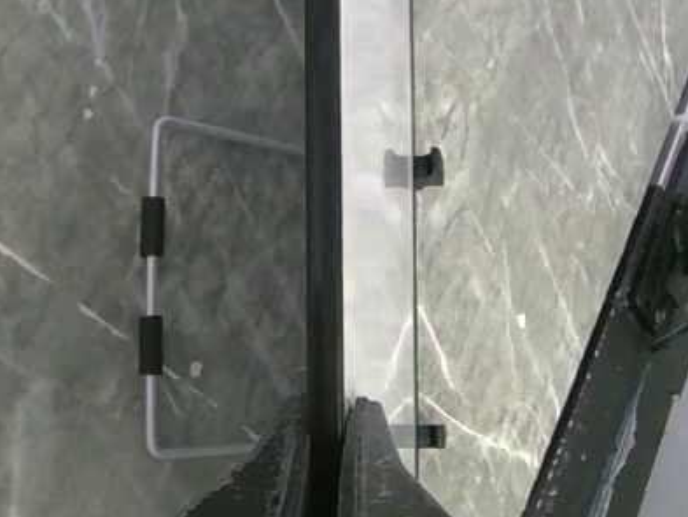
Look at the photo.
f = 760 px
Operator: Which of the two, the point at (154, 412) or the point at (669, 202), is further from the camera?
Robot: the point at (669, 202)
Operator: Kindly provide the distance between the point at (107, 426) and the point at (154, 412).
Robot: 22 mm
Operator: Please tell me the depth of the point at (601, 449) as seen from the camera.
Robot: 548 mm
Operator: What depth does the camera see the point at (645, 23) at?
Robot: 650 mm
